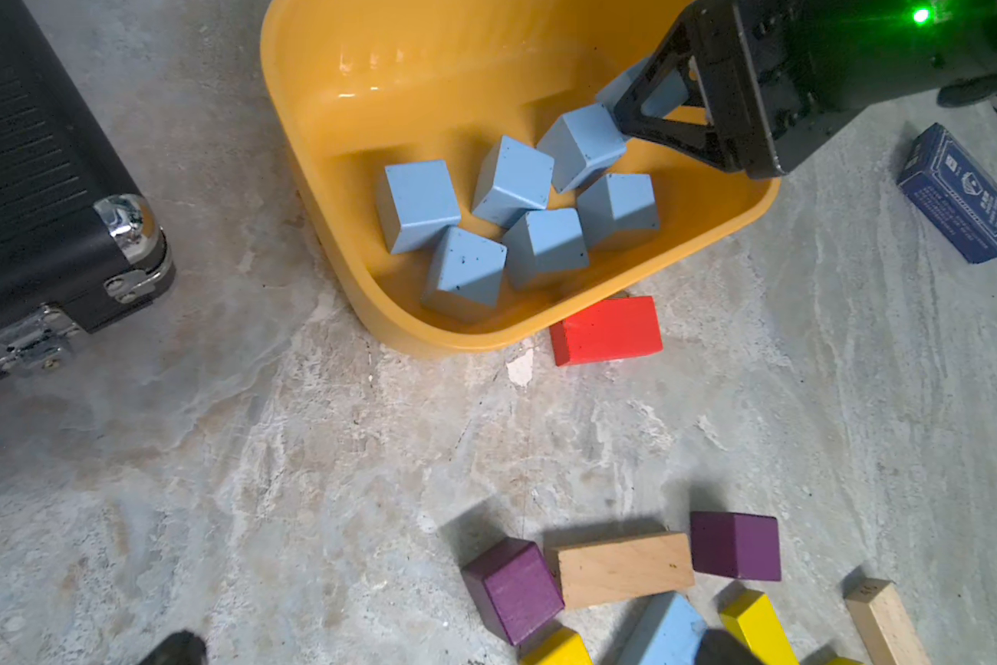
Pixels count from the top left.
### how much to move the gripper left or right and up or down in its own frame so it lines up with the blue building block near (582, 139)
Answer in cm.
In the gripper's own frame, pointing the fingers straight at the blue building block near (582, 139) calls for a shift of 7.3 cm to the right and 5.9 cm up.

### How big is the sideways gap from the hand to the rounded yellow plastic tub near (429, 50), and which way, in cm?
1.0 cm to the left to line up with the rounded yellow plastic tub near (429, 50).

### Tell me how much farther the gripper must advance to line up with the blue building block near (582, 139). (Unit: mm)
Approx. 235 mm.

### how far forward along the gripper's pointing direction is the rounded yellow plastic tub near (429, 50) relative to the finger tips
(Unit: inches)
The rounded yellow plastic tub near (429, 50): 10.2 in.

